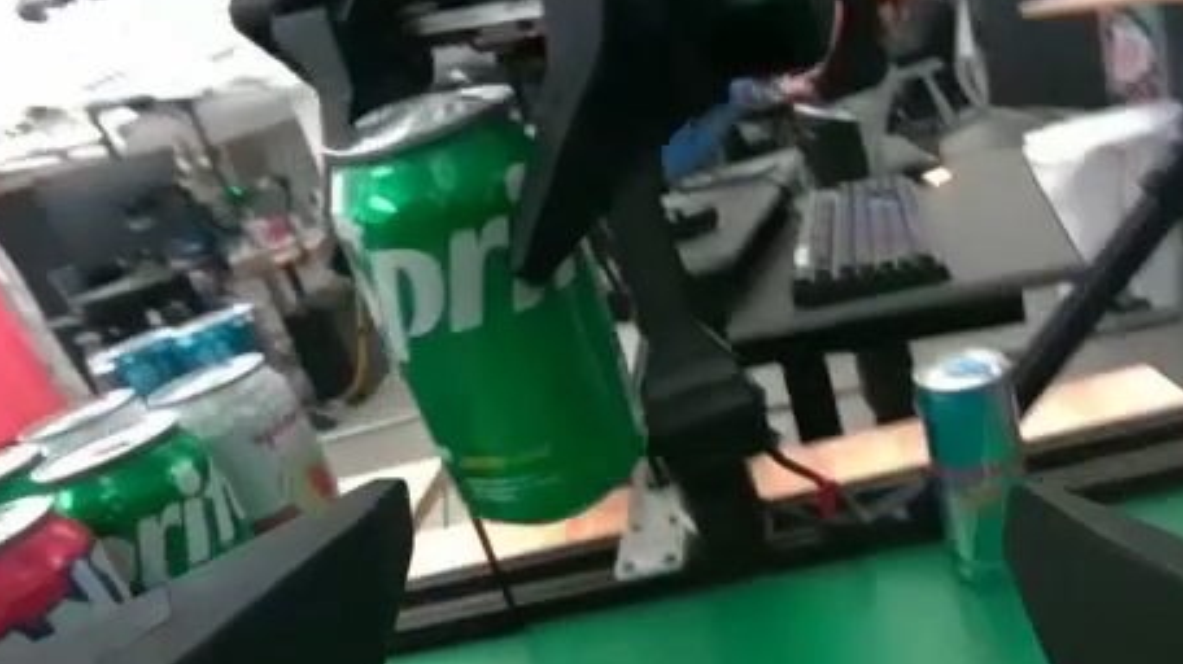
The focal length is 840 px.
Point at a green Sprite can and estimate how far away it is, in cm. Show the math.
Pixel: (504, 348)
Endpoints: (403, 102), (576, 513)
Size in pixels = √((576 - 403)² + (513 - 102)²) = 446 px
Actual size ≈ 12.6 cm
Distance = focal length · actual size / size in pixels = 840 · 12.6 / 446 = 23.7 cm
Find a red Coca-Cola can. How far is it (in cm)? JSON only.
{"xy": [9, 579], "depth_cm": 25.0}
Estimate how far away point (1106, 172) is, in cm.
242.8
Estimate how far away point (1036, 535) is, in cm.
10.1
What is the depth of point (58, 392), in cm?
474.8
